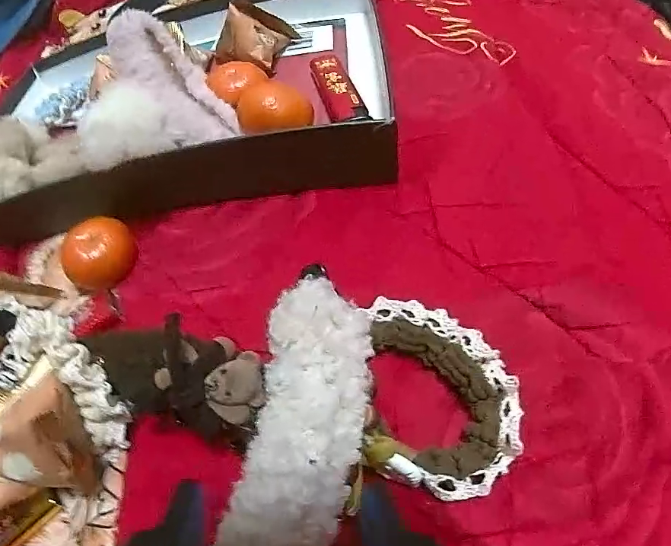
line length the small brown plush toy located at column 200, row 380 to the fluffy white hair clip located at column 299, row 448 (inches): 1.9
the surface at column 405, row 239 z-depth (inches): 7.7
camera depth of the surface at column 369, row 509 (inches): 3.9
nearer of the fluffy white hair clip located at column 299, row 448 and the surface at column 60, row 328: fluffy white hair clip located at column 299, row 448
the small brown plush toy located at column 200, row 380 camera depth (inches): 5.6
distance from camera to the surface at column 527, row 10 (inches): 12.0
